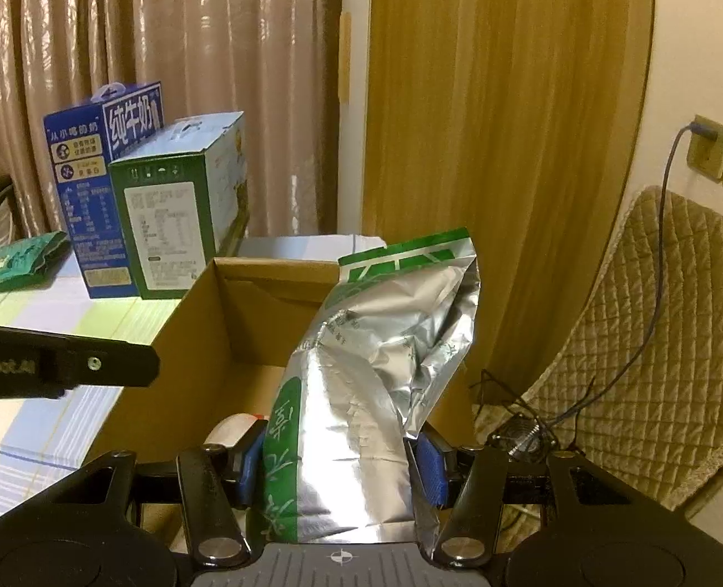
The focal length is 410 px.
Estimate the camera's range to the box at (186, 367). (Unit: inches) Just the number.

12.2

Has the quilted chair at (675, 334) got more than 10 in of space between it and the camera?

Yes

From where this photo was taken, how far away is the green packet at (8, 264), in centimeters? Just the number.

50.3

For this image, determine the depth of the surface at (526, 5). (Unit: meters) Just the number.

0.484

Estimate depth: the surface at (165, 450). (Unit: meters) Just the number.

0.267

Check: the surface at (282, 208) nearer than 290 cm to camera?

Yes

